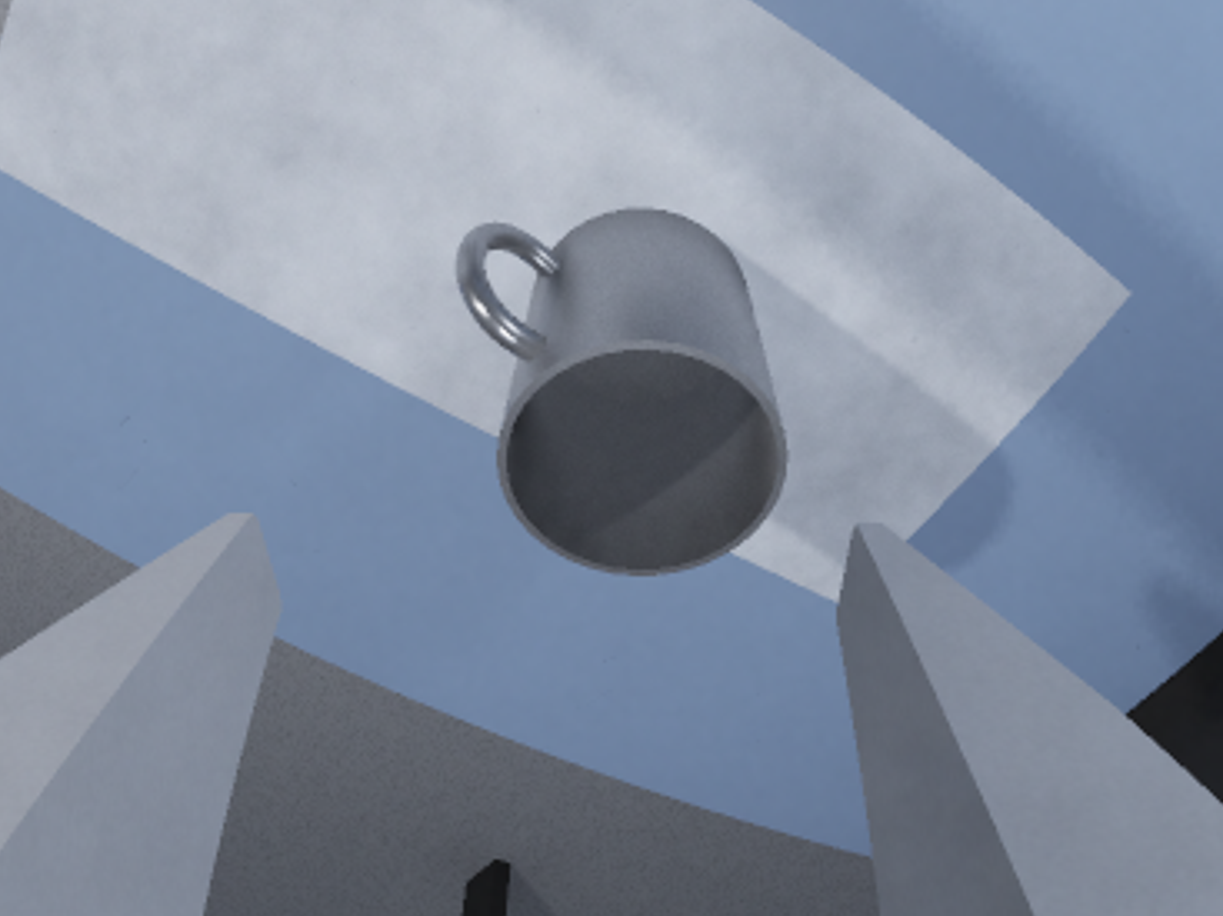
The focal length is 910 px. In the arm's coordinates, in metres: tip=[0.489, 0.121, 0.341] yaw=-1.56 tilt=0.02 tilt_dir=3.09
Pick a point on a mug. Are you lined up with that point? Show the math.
Mug: pixel (631, 418)
Going straight down, the gripper lands at: (605, 102)
Offset right in the picture ~ 0.012 m
Offset up in the picture ~ -0.131 m
Picture right, in the arm's axes = (cos(yaw), sin(yaw)) = (cos(-1.56), sin(-1.56)) = (0.011, -1.000)
Picture up, in the arm's axes = (-sin(yaw), cos(yaw)) = (1.000, 0.011)
Move = offset right * picture right + offset up * picture up = 0.012 * (0.011, -1.000) + (-0.131) * (1.000, 0.011) = (-0.131, -0.013) m
New position = tip + move = (0.489, 0.121) + (-0.131, -0.013) = (0.358, 0.108) m
Distance to move = sqrt((-0.131)**2 + (-0.013)**2) = 0.132 m
Lined up (within 0.02 m)? 0.132 >= 0.02, so no
